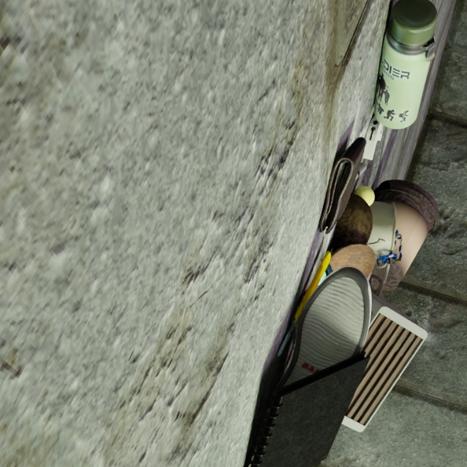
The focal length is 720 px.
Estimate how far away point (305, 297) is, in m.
1.04
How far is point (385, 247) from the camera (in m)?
1.42
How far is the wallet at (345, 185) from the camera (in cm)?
102.0
